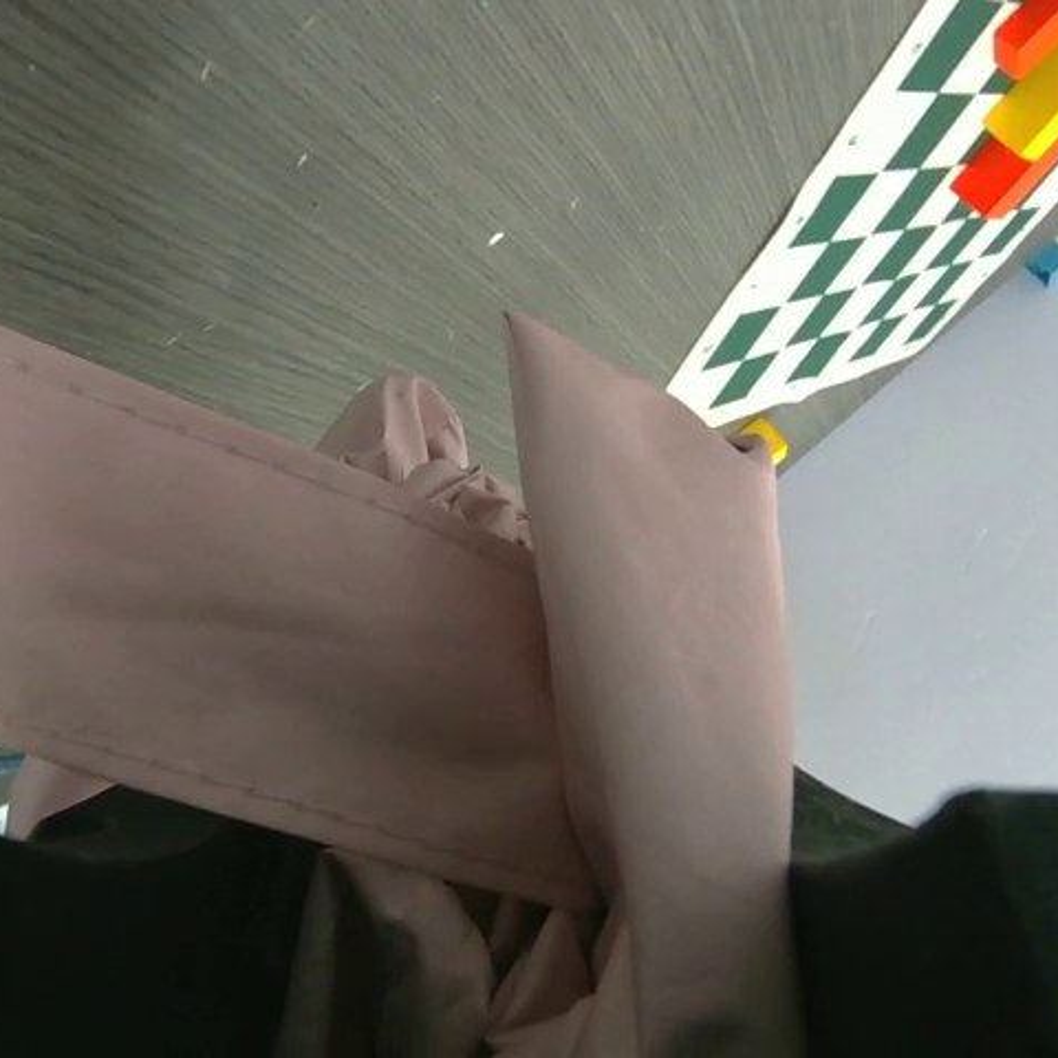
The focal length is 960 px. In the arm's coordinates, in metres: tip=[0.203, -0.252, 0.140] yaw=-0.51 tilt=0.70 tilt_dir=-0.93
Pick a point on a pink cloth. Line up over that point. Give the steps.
Pink cloth: pixel (265, 629)
Spot straight below the gripper: (104, 179)
Offset right in the picture ~ -0.025 m (measured parallel to the ground, though from here the point appears right of the landing spot)
Offset up in the picture ~ 0.058 m (measured parallel to the ground, though from here the point appears below the landing spot)
Picture right, in the arm's axes = (cos(yaw), sin(yaw)) = (cos(-0.51), sin(-0.51)) = (0.873, -0.488)
Picture up, in the arm's axes = (-sin(yaw), cos(yaw)) = (0.488, 0.873)
Move = offset right * picture right + offset up * picture up = -0.025 * (0.873, -0.488) + 0.058 * (0.488, 0.873) = (0.006, 0.063) m
New position = tip + move = (0.203, -0.252) + (0.006, 0.063) = (0.209, -0.189) m
Length of the move = sqrt(0.006**2 + 0.063**2) = 0.063 m
Already lined up (within 0.02 m)? 0.063 >= 0.02, so no
